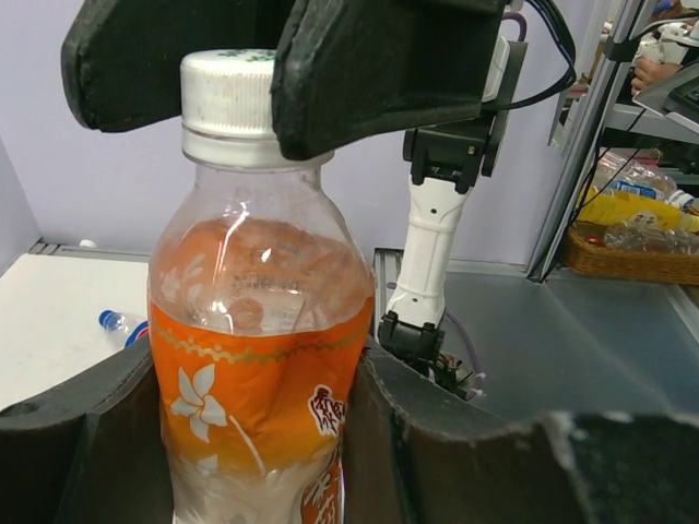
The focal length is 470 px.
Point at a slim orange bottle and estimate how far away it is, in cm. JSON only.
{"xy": [261, 277], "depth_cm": 8.9}
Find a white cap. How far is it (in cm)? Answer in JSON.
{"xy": [226, 76], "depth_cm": 7.7}
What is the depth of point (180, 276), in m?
0.09
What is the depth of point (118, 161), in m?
0.92
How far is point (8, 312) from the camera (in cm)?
85.8
